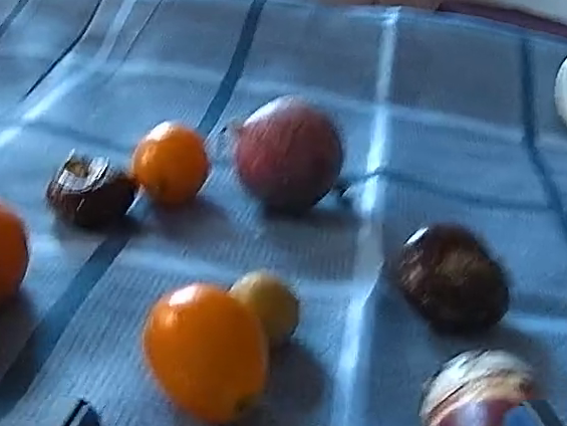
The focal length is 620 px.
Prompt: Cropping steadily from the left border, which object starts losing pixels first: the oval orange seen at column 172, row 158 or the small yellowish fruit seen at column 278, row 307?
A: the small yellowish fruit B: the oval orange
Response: B

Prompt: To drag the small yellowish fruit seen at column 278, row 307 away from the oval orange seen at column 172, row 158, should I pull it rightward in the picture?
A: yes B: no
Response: A

